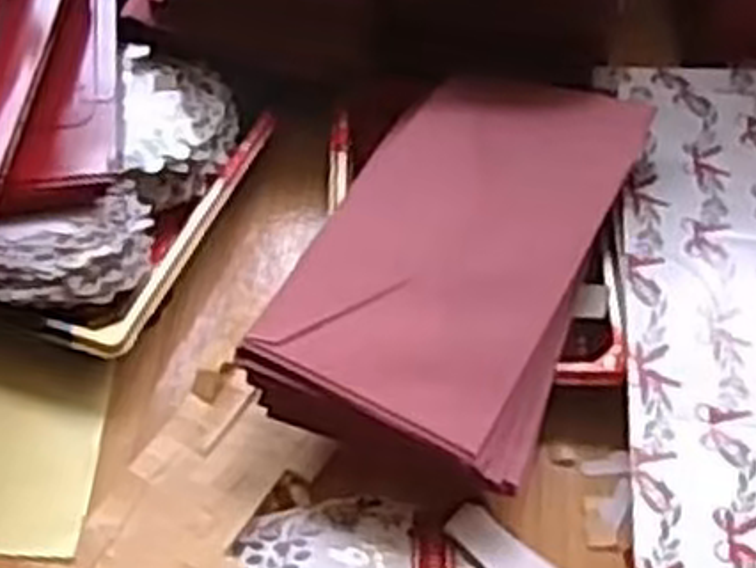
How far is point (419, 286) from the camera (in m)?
0.490
